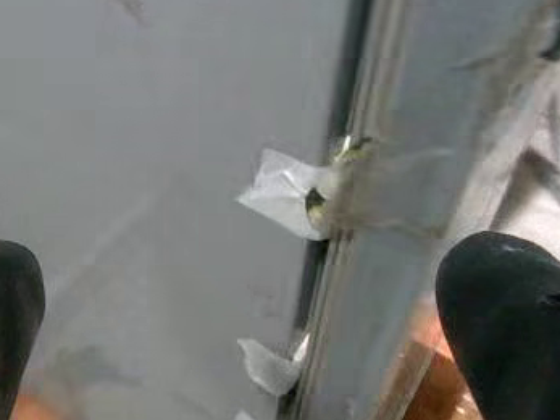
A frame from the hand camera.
Guess how far point x=186, y=97 is from the lens. [mm] Roughly is fine. Number only.
Answer:
243
Are the camera and point x=544, y=382 separated by more than 34 millimeters? Yes or no?
Answer:
Yes.
How far is point x=413, y=165 from where the picture was taken? [mm] Roughly is fine. Number only.
Answer:
220
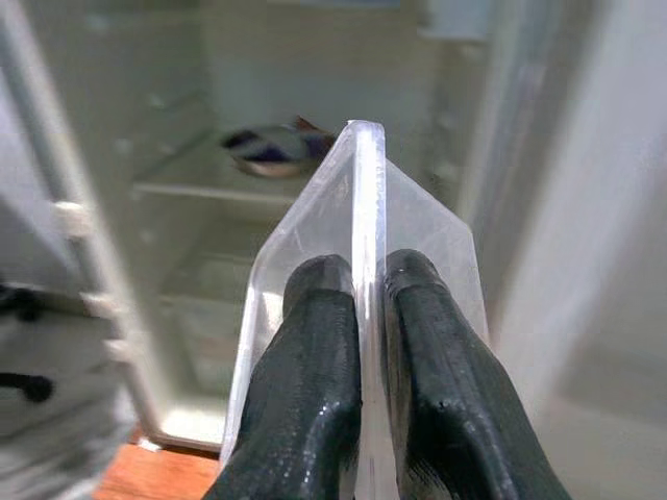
Guess how far point x=458, y=308 is from the lens. [mm] Roughly is fine. Number only.
Answer:
72
Are the camera and point x=371, y=293 separated by more than 100 millimeters? Yes or no?
Answer:
No.
How far is point x=520, y=164 from where the picture was taken? [mm] Roughly is fine. Number only.
Answer:
324
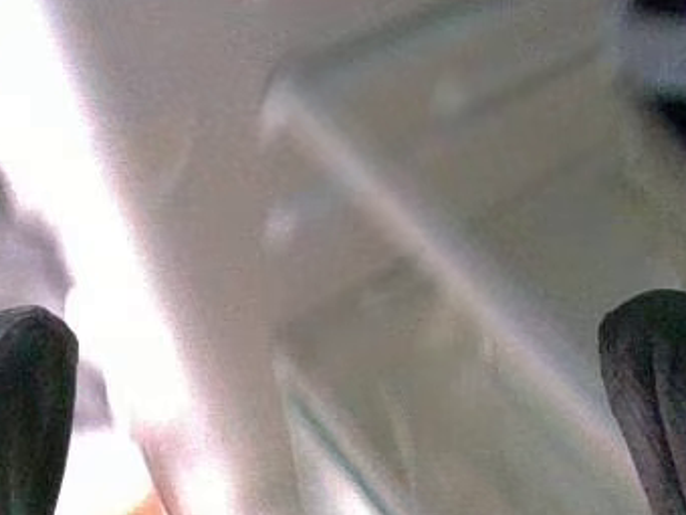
Guess how far point x=285, y=204 is from the lens. [mm] Roughly is fine. Number only.
Answer:
322
Are the camera and point x=277, y=59 separated by more than 560 millimeters? Yes or no?
Answer:
No.
How far is point x=95, y=49 from where the picture was taken? [mm] Roughly is fine. Number only.
Answer:
222
